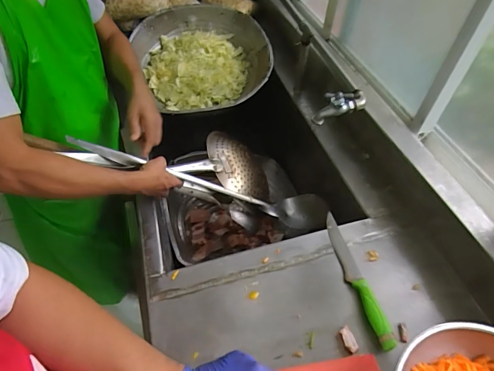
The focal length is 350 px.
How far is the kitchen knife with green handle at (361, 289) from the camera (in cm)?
68.0
